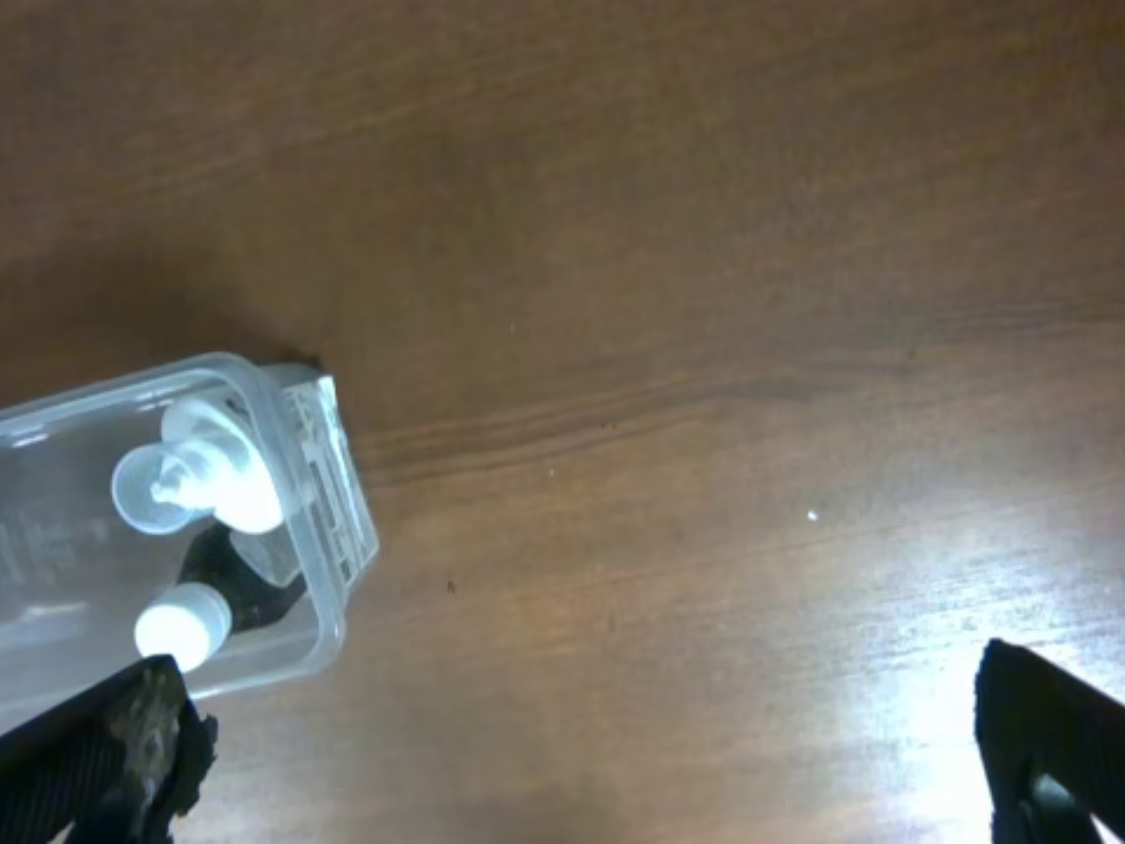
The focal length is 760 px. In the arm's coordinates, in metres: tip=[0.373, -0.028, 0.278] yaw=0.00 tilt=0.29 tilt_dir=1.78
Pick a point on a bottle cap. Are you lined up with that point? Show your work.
Bottle cap: at (181, 629)
Going straight down, the gripper lands at: (592, 406)
Error right in the image ~ -0.153 m
Error up in the image ~ -0.074 m
Image right, in the arm's axes = (cos(yaw), sin(yaw)) = (cos(0.00), sin(0.00)) = (1.000, 0.000)
Image up, in the arm's axes = (-sin(yaw), cos(yaw)) = (0.000, 1.000)
Move = error right * image right + error up * image up = -0.153 * (1.000, 0.000) + (-0.074) * (0.000, 1.000) = (-0.153, -0.074) m
Goal = tip + move = (0.373, -0.028) + (-0.153, -0.074) = (0.220, -0.102) m
Length of the move = sqrt((-0.153)**2 + (-0.074)**2) = 0.170 m
Lined up (within 0.02 m)? 0.170 >= 0.02, so no
